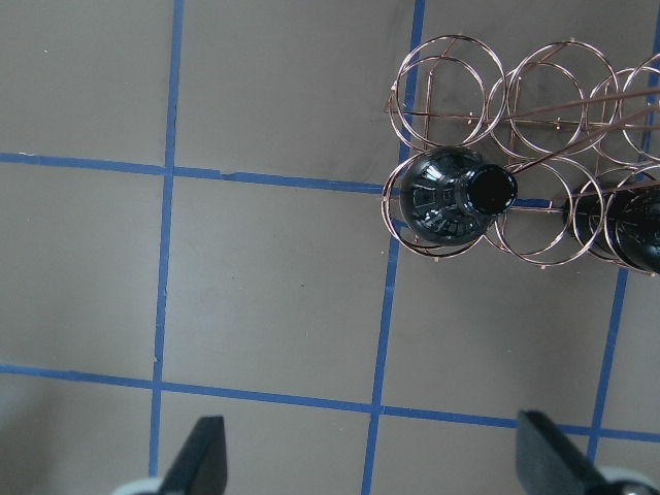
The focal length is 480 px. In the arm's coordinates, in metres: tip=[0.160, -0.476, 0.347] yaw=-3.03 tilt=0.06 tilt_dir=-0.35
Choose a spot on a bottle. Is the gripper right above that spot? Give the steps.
Bottle: pixel (455, 195)
Spot straight below the gripper: (363, 281)
Offset right in the picture: about 0.052 m
Offset up in the picture: about 0.081 m
Picture right, in the arm's axes = (cos(yaw), sin(yaw)) = (cos(-3.03), sin(-3.03)) = (-0.994, -0.111)
Picture up, in the arm's axes = (-sin(yaw), cos(yaw)) = (0.111, -0.994)
Move = offset right * picture right + offset up * picture up = 0.052 * (-0.994, -0.111) + 0.081 * (0.111, -0.994) = (-0.043, -0.086) m
Goal = tip + move = (0.160, -0.476) + (-0.043, -0.086) = (0.117, -0.562) m
Distance to move = sqrt((-0.043)^2 + (-0.086)^2) = 0.096 m
Lined up (within 0.02 m)? 0.096 >= 0.02, so no
